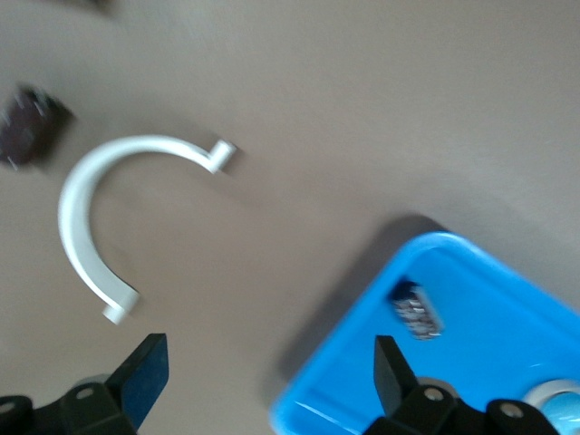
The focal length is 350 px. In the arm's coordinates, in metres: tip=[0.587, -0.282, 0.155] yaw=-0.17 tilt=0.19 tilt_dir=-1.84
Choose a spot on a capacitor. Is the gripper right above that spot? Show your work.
Capacitor: pixel (415, 311)
Spot straight below the gripper: (284, 241)
Error right in the picture ≈ 0.113 m
Error up in the picture ≈ -0.055 m
Picture right, in the arm's axes = (cos(yaw), sin(yaw)) = (cos(-0.17), sin(-0.17)) = (0.986, -0.169)
Picture up, in the arm's axes = (-sin(yaw), cos(yaw)) = (0.169, 0.986)
Move = error right * picture right + error up * picture up = 0.113 * (0.986, -0.169) + (-0.055) * (0.169, 0.986) = (0.102, -0.073) m
New position = tip + move = (0.587, -0.282) + (0.102, -0.073) = (0.689, -0.355) m
Distance to move = sqrt(0.102^2 + (-0.073)^2) = 0.125 m
Lined up (within 0.02 m)? 0.125 >= 0.02, so no
